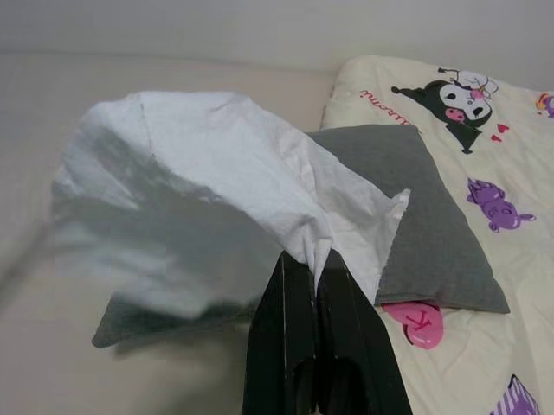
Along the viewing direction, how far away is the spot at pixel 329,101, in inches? 30 in.
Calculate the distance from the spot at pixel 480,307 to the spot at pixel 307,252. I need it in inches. 15 in.
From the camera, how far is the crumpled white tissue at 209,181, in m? 0.09 m.
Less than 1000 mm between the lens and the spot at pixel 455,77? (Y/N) Y.
